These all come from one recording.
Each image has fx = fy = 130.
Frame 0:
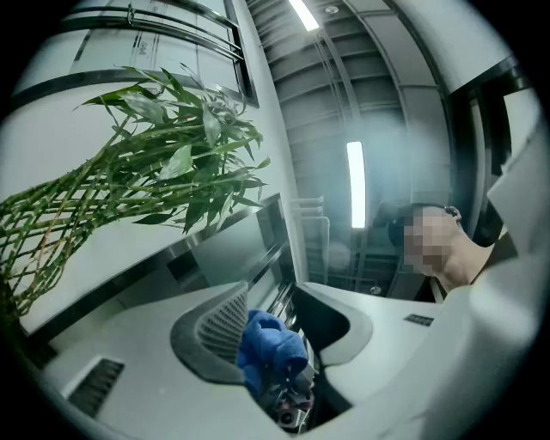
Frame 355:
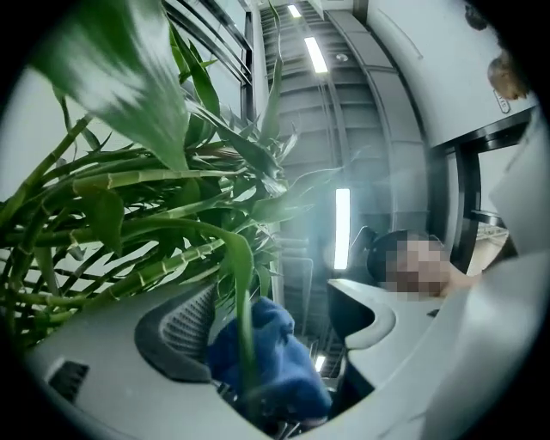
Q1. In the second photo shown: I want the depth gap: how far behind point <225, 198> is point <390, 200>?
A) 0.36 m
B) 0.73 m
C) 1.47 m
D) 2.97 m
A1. C

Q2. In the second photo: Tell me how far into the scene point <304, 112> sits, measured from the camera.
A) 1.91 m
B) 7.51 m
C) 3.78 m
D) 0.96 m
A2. A

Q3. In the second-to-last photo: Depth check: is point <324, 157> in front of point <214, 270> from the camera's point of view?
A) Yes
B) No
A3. B

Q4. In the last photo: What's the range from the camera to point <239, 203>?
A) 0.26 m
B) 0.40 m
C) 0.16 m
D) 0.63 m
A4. A

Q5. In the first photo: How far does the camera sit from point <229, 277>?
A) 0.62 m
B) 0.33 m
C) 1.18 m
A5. C

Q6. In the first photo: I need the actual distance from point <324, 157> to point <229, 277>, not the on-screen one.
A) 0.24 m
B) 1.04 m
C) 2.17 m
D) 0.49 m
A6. C

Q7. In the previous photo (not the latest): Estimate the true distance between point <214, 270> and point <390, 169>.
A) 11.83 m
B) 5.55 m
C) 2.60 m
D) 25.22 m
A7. C

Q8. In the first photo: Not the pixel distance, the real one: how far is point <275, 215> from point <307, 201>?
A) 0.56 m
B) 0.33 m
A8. A

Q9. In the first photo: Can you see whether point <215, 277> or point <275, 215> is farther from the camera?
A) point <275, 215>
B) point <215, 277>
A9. A

